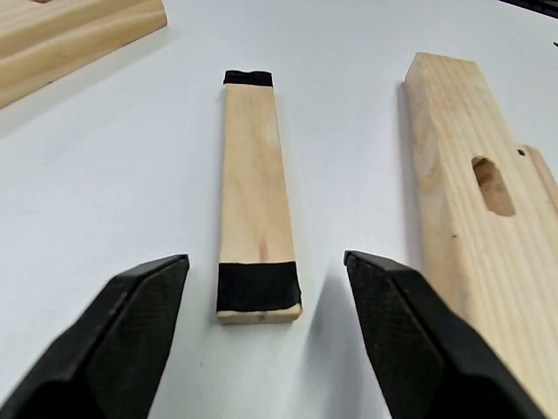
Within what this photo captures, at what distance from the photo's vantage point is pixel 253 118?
14.2 centimetres

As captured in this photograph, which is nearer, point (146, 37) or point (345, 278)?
point (345, 278)

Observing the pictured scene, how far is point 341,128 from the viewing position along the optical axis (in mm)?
163

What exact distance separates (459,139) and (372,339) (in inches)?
4.60

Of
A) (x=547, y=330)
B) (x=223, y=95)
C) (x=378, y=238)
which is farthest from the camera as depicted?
(x=223, y=95)

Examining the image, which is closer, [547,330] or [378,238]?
[547,330]

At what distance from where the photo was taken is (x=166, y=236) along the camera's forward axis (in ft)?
0.390

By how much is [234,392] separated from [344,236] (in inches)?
3.03

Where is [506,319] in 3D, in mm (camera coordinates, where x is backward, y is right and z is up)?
(-89, 79, -29)

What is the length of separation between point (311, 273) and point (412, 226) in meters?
0.060

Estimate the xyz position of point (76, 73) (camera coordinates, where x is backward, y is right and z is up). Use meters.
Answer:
(-0.176, -0.132, 0.106)

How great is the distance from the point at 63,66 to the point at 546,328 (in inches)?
11.06

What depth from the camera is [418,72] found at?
0.564 ft

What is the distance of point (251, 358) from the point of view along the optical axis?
95mm

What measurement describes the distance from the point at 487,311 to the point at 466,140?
0.091m

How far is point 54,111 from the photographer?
156 mm

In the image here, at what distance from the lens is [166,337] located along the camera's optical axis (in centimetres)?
8.1

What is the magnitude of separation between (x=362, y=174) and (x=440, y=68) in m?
0.098

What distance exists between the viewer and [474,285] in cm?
9.5

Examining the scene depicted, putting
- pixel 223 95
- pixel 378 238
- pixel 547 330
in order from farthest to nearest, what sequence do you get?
pixel 223 95 → pixel 378 238 → pixel 547 330

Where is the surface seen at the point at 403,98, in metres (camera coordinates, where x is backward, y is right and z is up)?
(-0.186, 0.090, 0.094)

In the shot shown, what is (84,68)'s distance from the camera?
0.588 ft

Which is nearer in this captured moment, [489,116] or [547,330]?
[547,330]
